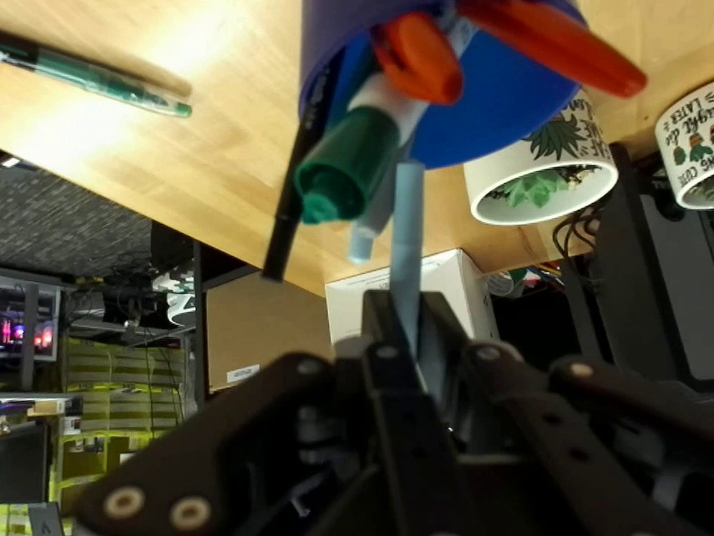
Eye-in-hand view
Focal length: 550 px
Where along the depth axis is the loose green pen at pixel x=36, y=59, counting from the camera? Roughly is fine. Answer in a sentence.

The camera is separated from the loose green pen at pixel x=36, y=59 by 9 inches.

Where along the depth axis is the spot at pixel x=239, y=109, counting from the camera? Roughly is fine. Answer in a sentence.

The camera is separated from the spot at pixel x=239, y=109 by 12 inches.

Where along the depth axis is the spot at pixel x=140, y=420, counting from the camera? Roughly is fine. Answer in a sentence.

The camera is separated from the spot at pixel x=140, y=420 by 134 inches.

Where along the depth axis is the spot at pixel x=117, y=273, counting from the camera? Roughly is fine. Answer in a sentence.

The camera is separated from the spot at pixel x=117, y=273 by 130 inches.

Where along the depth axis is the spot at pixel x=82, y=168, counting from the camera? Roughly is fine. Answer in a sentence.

The camera is separated from the spot at pixel x=82, y=168 by 13 inches.

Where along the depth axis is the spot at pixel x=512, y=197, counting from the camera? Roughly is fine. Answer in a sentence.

The camera is separated from the spot at pixel x=512, y=197 by 14 inches.

